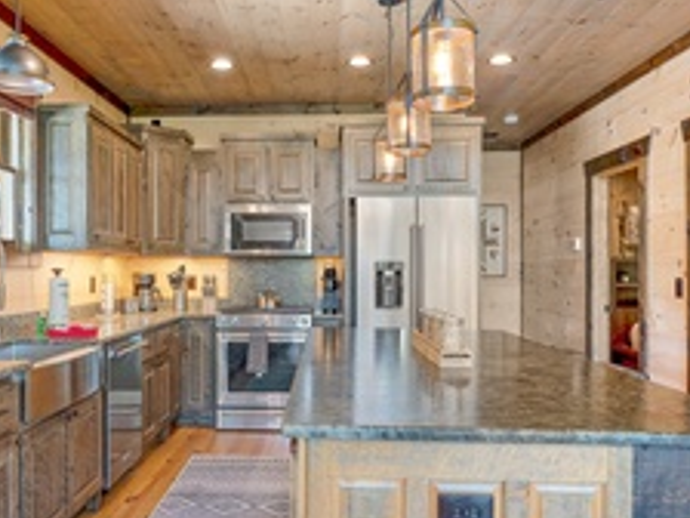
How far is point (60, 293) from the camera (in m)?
3.81
